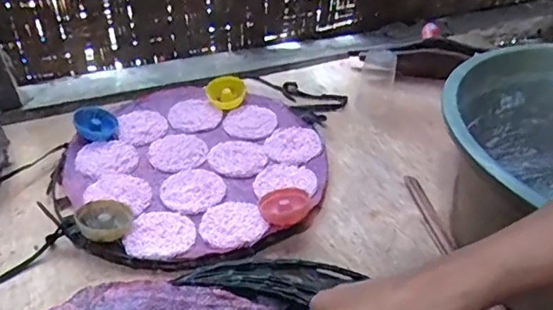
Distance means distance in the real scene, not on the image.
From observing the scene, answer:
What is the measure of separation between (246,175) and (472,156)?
11.60 inches

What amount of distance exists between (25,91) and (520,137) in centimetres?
76.3

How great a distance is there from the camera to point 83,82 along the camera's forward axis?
890mm

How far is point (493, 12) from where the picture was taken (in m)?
1.145

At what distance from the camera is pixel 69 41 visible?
0.899 meters

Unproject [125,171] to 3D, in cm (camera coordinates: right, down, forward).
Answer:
(-19.5, 2.1, 68.6)

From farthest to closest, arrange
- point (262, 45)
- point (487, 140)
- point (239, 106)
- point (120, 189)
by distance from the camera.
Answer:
point (262, 45), point (239, 106), point (487, 140), point (120, 189)

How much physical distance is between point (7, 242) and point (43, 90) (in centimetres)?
36.8

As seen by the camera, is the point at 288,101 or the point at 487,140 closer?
the point at 487,140

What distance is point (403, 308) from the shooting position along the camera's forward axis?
1.035 feet

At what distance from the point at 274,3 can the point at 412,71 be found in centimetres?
29.4

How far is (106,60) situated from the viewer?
0.938 m

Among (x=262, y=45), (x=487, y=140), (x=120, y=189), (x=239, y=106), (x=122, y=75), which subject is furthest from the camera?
(x=262, y=45)

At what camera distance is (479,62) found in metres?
0.630

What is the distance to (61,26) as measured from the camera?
884mm

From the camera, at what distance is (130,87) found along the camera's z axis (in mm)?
908

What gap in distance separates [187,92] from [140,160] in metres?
0.163

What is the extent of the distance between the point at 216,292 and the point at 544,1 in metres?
1.146

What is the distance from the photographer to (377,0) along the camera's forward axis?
1.102 metres

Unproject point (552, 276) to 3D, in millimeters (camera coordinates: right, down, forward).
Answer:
(156, 69, 298)

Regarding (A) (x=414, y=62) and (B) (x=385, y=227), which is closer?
(B) (x=385, y=227)

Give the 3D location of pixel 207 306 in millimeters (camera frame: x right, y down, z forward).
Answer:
(-65, 142, 497)

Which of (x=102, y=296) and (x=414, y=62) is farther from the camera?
(x=414, y=62)
